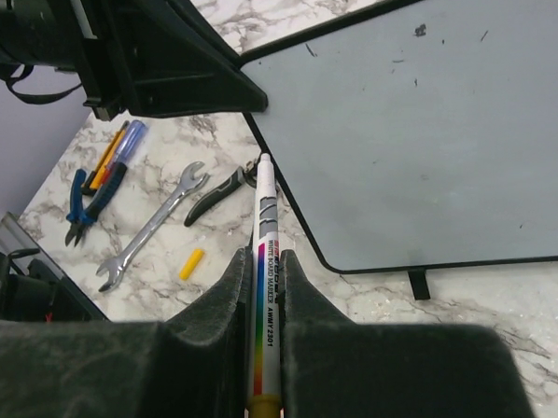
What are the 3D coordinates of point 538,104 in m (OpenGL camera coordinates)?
(0.137, 0.055, -0.188)

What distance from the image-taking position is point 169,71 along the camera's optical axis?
0.726 ft

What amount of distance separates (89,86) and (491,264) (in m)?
0.31

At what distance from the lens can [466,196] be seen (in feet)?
0.79

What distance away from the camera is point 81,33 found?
0.639 feet

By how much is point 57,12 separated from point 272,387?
0.680 feet

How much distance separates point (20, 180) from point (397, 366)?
2.862 ft

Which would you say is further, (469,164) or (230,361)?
(469,164)

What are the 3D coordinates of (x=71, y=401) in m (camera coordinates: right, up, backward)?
(-0.018, -0.017, -0.031)

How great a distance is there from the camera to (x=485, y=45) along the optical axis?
0.17 meters

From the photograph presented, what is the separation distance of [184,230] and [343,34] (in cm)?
35.4

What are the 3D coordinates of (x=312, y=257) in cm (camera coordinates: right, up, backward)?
(3.4, -5.1, -37.9)

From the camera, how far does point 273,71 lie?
21.1cm

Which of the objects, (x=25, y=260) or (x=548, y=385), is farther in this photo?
(x=25, y=260)

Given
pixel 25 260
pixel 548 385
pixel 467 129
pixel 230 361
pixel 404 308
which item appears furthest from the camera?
pixel 25 260

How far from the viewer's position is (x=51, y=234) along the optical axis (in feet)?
2.06

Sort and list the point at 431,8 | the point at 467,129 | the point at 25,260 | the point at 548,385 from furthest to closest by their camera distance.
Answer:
the point at 25,260 → the point at 548,385 → the point at 467,129 → the point at 431,8

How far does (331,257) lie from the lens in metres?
0.32

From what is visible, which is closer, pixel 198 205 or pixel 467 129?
pixel 467 129

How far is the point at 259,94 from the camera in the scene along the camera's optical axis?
0.726 feet

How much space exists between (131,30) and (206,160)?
314 millimetres

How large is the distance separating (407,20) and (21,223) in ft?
2.50

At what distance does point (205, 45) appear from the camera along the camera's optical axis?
0.21 metres
